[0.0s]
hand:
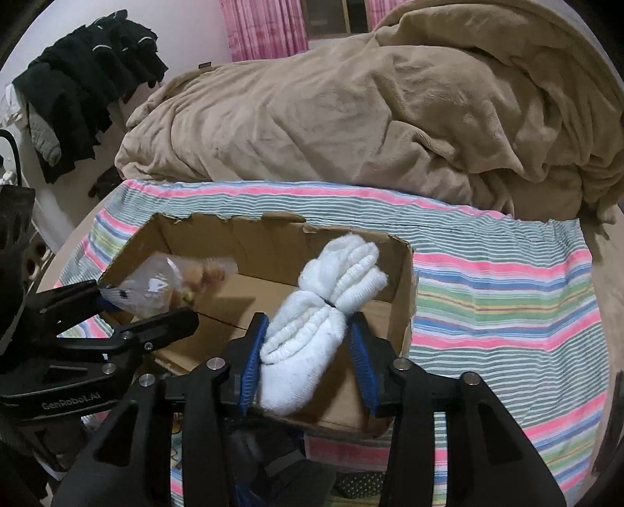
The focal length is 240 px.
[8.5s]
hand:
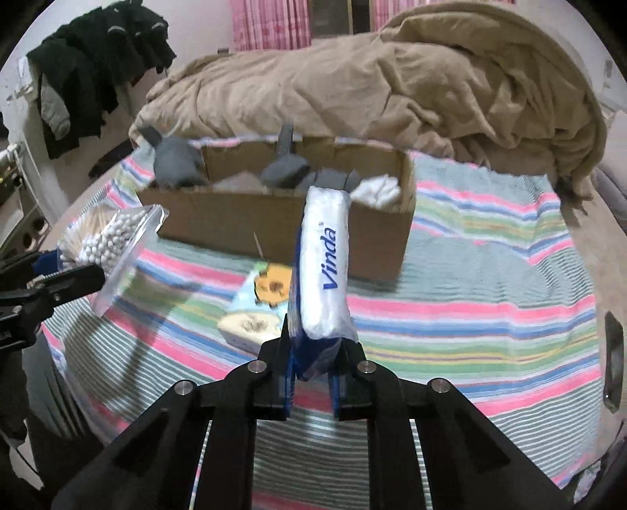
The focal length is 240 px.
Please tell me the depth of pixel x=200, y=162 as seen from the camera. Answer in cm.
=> 23.2
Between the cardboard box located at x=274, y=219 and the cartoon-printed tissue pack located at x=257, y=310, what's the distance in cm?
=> 6.3
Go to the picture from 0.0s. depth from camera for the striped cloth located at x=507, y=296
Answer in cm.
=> 17.7
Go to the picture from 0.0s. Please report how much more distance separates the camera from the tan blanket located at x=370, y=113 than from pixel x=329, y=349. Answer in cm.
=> 14.3
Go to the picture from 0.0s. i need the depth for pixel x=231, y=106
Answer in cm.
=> 38.8
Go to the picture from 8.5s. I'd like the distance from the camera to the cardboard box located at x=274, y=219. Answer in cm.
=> 16.4
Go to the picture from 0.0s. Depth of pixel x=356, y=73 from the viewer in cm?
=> 23.4
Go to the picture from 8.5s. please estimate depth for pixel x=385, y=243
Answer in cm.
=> 15.2
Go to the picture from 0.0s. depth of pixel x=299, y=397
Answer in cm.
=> 8.7
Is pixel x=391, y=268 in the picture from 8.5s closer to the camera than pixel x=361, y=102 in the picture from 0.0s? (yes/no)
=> Yes.
